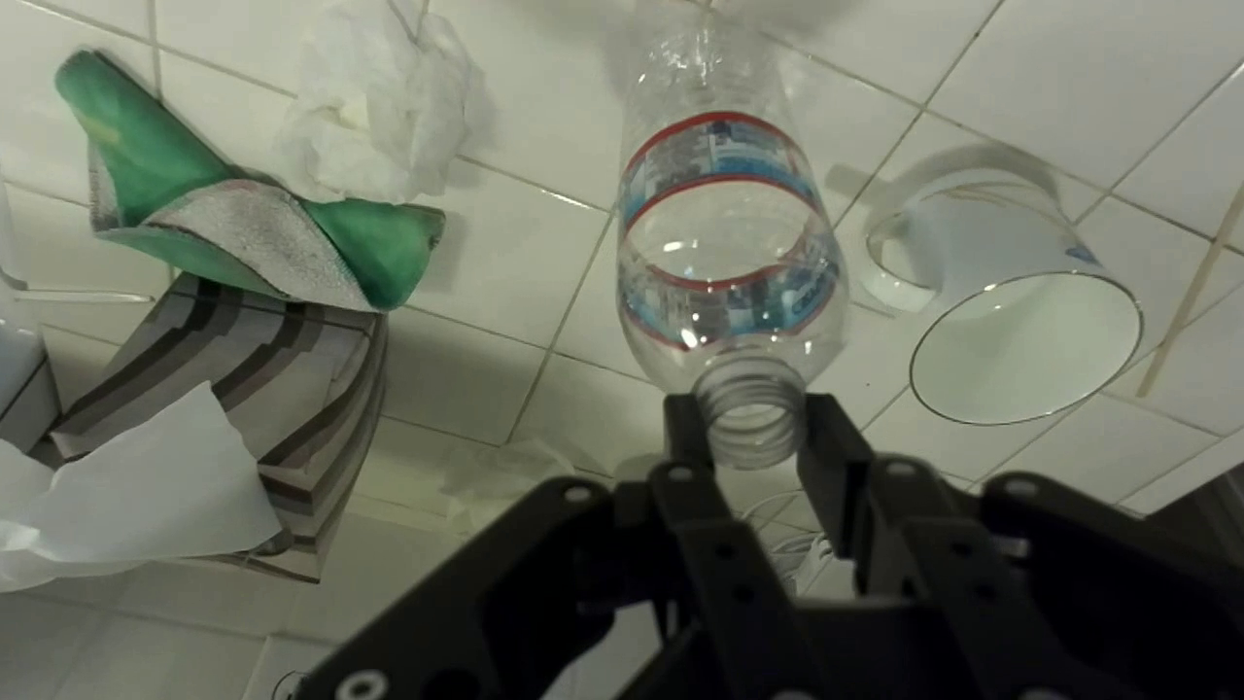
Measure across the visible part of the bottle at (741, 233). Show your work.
Actual size ≈ 6.0 cm
Edges: (617, 235), (832, 233)
Size in the image = sqrt((832 - 617)^2 + (235 - 233)^2) = 215 px
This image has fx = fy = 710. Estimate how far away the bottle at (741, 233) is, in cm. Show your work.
Depth = focal length * actual size / size in the image = 710 * 6.0 / 215 = 19.8 cm
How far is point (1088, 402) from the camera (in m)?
0.47
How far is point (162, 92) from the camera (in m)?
0.34
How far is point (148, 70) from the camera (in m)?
0.34
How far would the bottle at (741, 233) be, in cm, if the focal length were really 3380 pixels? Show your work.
Depth = focal length * actual size / size in the image = 3380 * 6.0 / 215 = 94.3 cm
